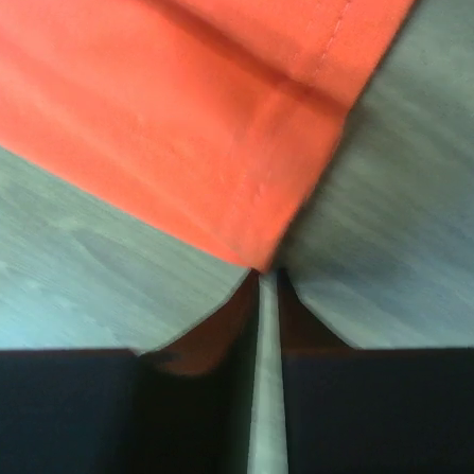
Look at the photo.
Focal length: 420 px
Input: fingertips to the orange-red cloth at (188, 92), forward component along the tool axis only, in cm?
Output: 2.0
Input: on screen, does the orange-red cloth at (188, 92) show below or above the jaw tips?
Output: above
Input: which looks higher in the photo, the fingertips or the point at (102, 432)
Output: the fingertips
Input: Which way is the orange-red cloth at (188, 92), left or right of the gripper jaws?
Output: left
